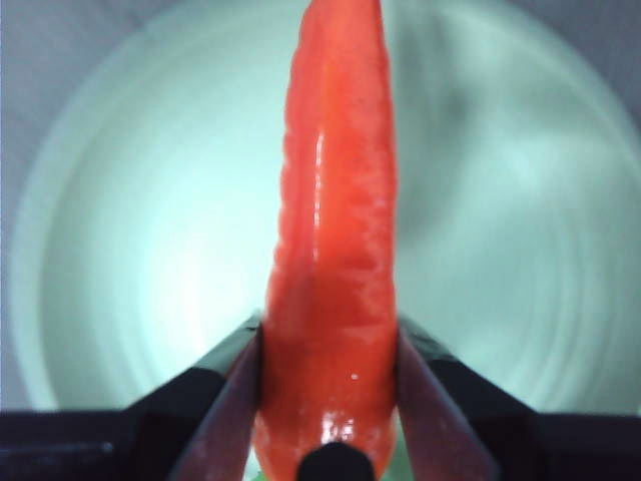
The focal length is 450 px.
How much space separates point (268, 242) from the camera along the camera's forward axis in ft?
0.532

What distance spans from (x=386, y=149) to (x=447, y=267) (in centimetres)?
6.7

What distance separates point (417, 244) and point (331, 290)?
0.209 ft

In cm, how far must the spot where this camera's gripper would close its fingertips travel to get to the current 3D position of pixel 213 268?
5.2

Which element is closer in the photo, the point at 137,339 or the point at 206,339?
the point at 206,339

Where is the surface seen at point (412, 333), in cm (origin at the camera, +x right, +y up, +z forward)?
(2.2, -2.5, 12.0)

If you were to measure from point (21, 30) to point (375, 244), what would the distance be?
16.1 centimetres

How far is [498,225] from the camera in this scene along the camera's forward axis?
160 mm

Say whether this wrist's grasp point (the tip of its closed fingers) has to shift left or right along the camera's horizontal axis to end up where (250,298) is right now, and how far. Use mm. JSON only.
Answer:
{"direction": "left", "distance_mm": 28}

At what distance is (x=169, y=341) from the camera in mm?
165

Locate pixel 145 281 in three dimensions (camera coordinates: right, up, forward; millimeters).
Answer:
(-67, -15, 165)

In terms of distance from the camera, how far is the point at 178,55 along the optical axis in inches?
6.48

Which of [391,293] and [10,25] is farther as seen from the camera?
[10,25]

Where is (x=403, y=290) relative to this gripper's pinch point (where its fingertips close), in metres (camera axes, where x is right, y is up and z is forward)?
(0.027, 0.007, 0.029)

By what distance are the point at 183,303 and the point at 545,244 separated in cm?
13.0

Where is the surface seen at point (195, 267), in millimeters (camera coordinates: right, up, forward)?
(-48, -10, 163)

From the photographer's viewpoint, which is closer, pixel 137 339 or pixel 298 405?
pixel 298 405

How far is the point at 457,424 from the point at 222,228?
0.108 m

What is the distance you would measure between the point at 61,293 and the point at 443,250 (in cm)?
14.0

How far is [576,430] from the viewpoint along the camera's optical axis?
7.5cm

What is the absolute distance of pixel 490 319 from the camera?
0.161 m

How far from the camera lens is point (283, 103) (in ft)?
0.530

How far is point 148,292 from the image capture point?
16.5cm

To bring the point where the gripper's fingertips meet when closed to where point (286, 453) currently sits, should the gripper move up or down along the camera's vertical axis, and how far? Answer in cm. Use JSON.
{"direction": "down", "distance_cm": 2.7}

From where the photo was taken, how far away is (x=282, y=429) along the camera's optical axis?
0.112 metres
